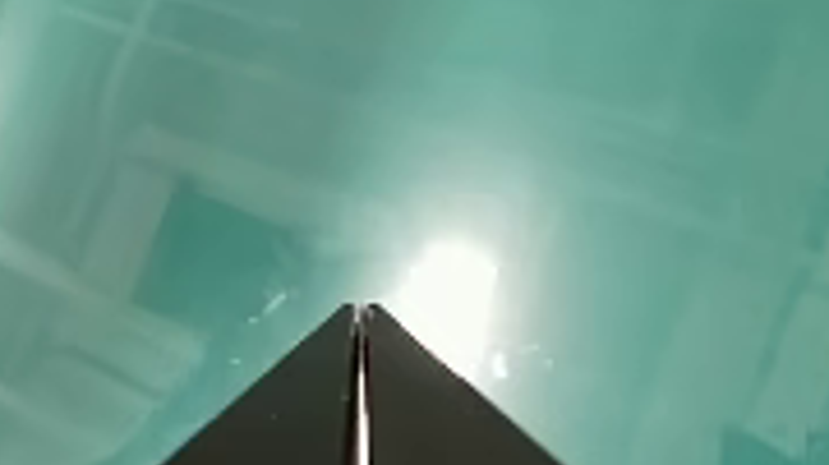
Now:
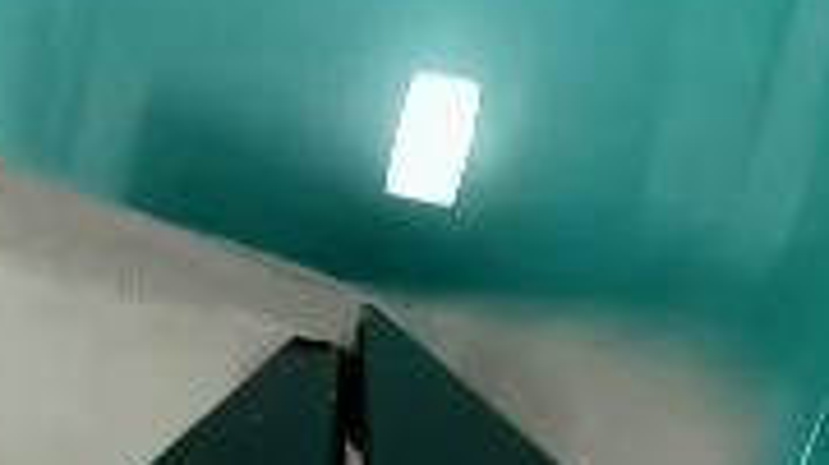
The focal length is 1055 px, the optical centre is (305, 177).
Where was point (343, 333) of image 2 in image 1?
on the gripper
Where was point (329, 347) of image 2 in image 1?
on the gripper
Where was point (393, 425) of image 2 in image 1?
on the gripper
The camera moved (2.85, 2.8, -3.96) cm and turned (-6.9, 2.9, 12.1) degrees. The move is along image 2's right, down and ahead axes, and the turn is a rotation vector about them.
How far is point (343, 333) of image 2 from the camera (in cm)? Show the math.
Same point in image 1: it moves with the camera, so can't triangulate
Depth by eye ≈ 15.7 cm
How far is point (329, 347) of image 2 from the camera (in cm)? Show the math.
Same point in image 1: it moves with the camera, so can't triangulate
Depth by eye ≈ 14.9 cm
